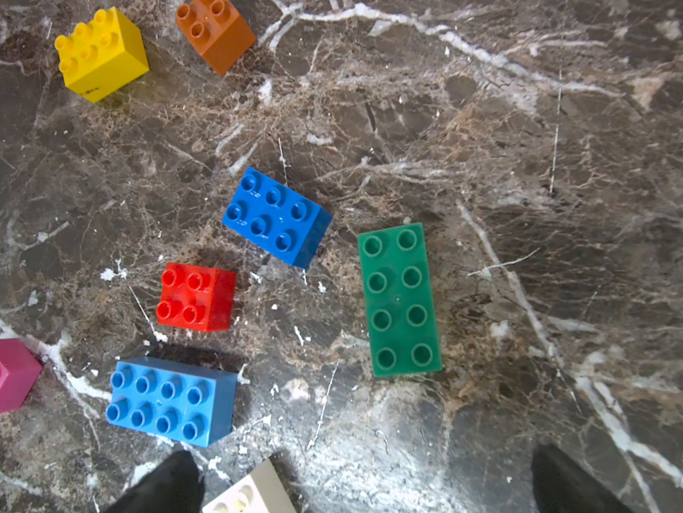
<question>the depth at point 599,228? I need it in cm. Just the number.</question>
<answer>15.3</answer>
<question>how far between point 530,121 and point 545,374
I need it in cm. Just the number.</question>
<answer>11.5</answer>
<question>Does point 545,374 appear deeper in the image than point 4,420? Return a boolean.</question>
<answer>False</answer>
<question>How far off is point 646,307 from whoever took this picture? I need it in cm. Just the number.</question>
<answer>14.3</answer>
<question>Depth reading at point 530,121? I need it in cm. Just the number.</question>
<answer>16.9</answer>
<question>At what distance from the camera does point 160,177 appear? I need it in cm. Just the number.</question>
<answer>23.1</answer>
